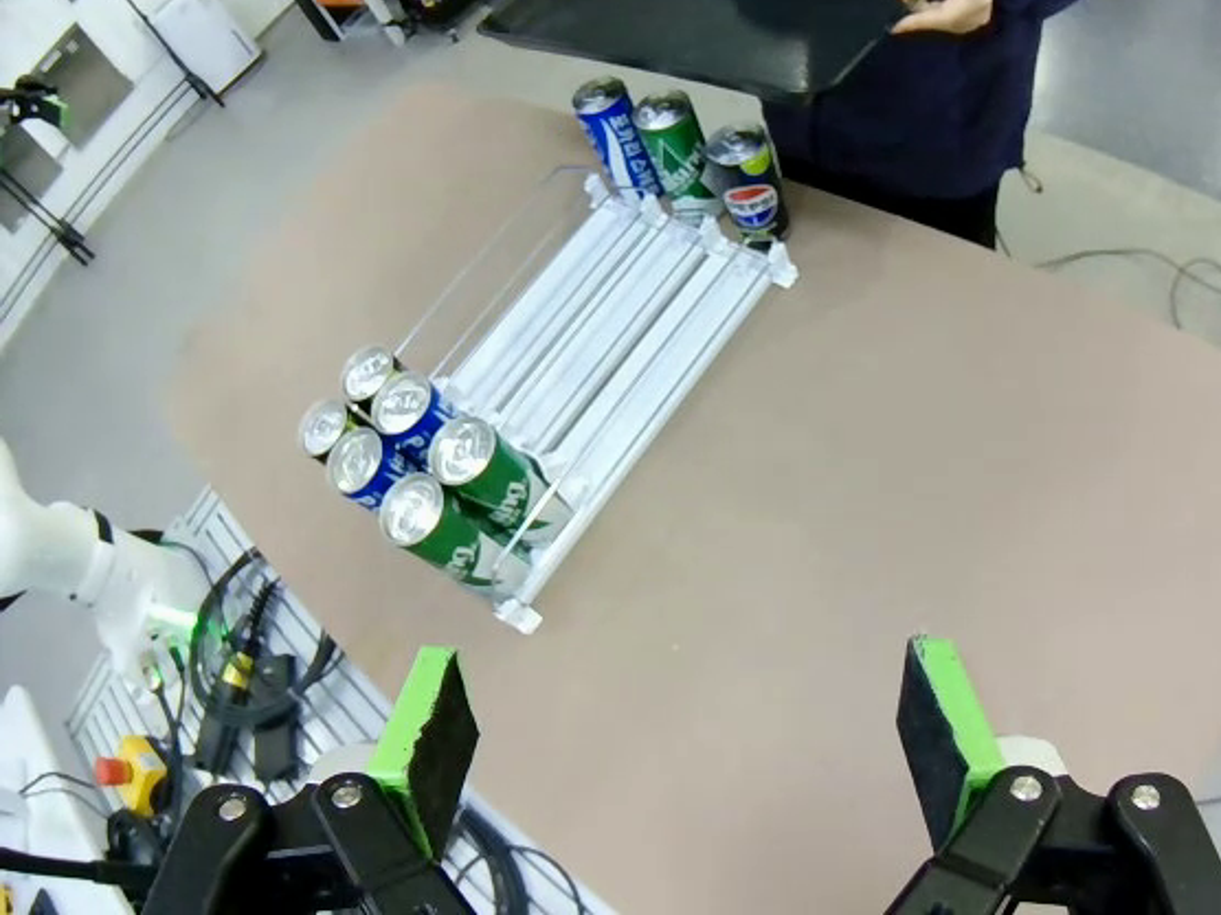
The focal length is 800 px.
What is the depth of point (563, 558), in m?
0.621
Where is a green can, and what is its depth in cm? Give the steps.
Position in the image: (475, 464)
Endpoints: (477, 507), (522, 453)
Size in pixels = sqrt((522 - 477)^2 + (507 - 453)^2) = 70 px
Actual size ≈ 4.9 cm
Depth = focal length * actual size / size in pixels = 800 * 4.9 / 70 = 56.0 cm
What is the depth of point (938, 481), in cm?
56.8
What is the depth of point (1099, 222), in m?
1.641
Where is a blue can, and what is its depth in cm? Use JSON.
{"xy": [602, 102], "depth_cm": 67.7}
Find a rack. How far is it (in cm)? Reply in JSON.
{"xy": [594, 312], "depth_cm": 72.3}
